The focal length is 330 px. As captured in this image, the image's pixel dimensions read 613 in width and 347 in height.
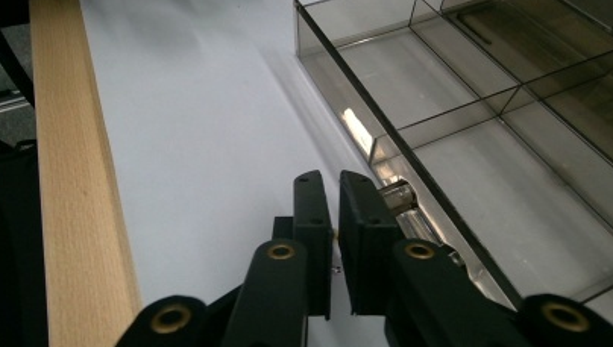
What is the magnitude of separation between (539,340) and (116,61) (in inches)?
7.78

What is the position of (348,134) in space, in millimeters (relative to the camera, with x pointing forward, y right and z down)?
(142, 18, -17)

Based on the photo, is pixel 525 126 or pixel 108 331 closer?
pixel 108 331

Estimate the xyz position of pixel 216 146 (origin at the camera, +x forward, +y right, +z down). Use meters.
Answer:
(0.140, -0.038, -0.012)

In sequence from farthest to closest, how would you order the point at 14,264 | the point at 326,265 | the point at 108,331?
the point at 14,264 → the point at 108,331 → the point at 326,265

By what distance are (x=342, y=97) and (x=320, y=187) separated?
0.190 ft

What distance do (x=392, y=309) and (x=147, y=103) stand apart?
139 millimetres

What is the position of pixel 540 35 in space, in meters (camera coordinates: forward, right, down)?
(0.181, 0.129, -0.076)

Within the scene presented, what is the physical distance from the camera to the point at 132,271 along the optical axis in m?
0.111

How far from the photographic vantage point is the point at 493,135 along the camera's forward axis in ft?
0.472

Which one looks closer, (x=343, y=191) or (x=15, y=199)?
(x=343, y=191)

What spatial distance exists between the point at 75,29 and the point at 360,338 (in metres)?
0.252

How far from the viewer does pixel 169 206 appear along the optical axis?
12.4cm

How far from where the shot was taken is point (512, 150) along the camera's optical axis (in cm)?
14.0

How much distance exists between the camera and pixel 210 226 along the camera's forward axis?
12.0 cm

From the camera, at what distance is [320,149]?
0.457 feet

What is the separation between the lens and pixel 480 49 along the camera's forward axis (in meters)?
0.175

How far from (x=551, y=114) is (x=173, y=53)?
0.613ft

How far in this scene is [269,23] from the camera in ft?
0.619

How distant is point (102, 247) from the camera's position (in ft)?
0.444

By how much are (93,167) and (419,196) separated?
0.487 ft

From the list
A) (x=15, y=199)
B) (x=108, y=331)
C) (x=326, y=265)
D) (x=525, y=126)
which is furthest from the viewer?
(x=15, y=199)

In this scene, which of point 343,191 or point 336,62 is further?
point 336,62
